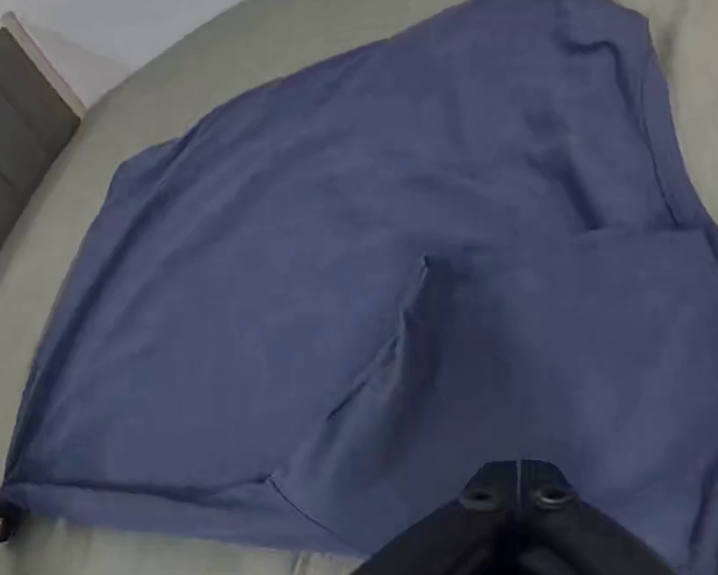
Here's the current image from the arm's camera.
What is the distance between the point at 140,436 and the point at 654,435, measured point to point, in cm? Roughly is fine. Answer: 33 cm
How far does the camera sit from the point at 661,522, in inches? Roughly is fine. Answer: 6 in
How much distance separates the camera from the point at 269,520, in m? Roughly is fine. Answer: 0.24 m
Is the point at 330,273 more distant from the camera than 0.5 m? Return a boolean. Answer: false
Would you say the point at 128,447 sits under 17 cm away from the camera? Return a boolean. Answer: false
